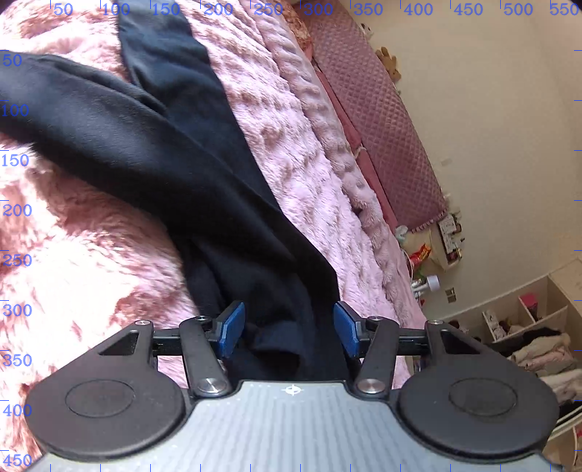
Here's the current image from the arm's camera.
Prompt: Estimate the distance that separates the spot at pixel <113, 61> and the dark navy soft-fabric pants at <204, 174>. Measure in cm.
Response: 14.7

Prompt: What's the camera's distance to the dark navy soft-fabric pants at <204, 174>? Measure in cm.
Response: 17.1

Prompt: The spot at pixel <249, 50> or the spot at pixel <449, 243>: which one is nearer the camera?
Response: spot at pixel <249, 50>

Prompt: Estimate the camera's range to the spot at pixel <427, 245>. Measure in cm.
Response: 186.7

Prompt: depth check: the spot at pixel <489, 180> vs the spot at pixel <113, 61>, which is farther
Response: spot at pixel <489, 180>

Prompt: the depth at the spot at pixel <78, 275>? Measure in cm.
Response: 10.9

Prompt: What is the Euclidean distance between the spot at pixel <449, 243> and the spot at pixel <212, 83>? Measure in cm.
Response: 220.1

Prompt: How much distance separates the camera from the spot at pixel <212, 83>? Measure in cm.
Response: 27.5

